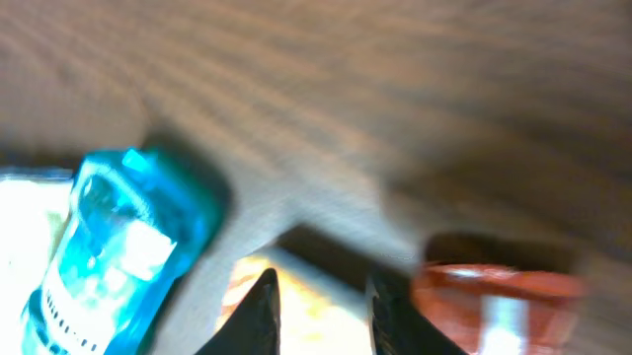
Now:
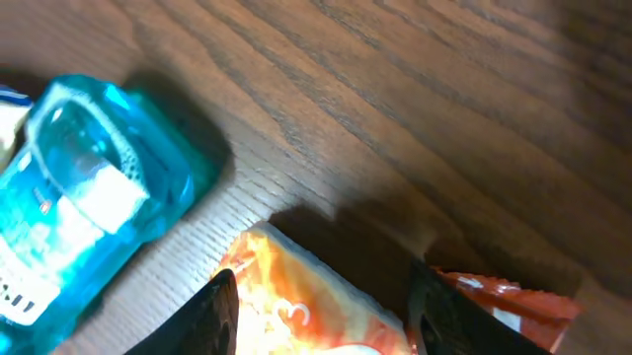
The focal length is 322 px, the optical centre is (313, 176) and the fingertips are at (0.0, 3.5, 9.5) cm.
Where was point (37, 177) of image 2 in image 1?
[82, 239]
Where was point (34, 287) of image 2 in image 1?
[94, 331]
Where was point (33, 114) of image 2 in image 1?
[72, 190]
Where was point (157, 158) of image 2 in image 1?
[170, 205]
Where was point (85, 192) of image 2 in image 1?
[120, 245]
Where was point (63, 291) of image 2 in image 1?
[118, 330]
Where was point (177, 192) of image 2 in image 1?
[191, 231]
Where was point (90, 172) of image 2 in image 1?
[121, 227]
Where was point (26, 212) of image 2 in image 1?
[78, 269]
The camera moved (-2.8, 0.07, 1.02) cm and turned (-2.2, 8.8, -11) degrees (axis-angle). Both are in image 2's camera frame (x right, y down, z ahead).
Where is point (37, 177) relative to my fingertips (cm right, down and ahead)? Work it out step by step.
Same point in image 1: (82, 239)
Lens distortion: small
Corrected for the turn = (82, 239) rotated by (2.2, -8.8, 11) degrees = (-10, 178)
Disparity in x = -10 - 37 = -47 px
Pixels from centre = -10 - 313 = -323 px
Depth = (focal length × move right - pixels from centre × move ahead) / disparity = (322 × (-2.8) - (-323) × 1.02) / (-47) = (-901.6 - (-329.46)) / (-47) = -572.14 / (-47) = 12.2 cm
Right of the camera = (x - centre x) × depth / focal length = (37 - 313) × 12.2 / 322 = -10.5 cm
Down from the camera = (y - centre y) × depth / focal length = (177 - 176) × 12.2 / 322 = 0.0 cm
From the fingertips = (right, down, depth) - fingertips = (-10.5, 0.0, 12.2) - (0.0, 3.5, 9.5) = (-10.5, -3.5, 2.7) cm
Between the fingers? no
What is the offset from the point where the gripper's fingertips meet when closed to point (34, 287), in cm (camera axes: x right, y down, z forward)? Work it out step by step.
Same point in image 1: (94, 331)
Lens distortion: small
Corrected for the turn = (94, 331) rotated by (2.2, -8.8, 11) degrees = (-12, 281)
Disparity in x = -12 - 34 = -46 px
Pixels from centre = -12 - 313 = -325 px
Depth = (focal length × move right - pixels from centre × move ahead) / disparity = (322 × (-2.8) - (-325) × 1.02) / (-46) = (-901.6 - (-331.5)) / (-46) = -570.1 / (-46) = 12.4 cm
Right of the camera ≈ -10.9 cm
Down from the camera ≈ 4.4 cm
From the fingertips = (right, down, depth) - fingertips = (-10.9, 4.4, 12.4) - (0.0, 3.5, 9.5) = (-10.9, 0.9, 2.9) cm
Between the fingers? no
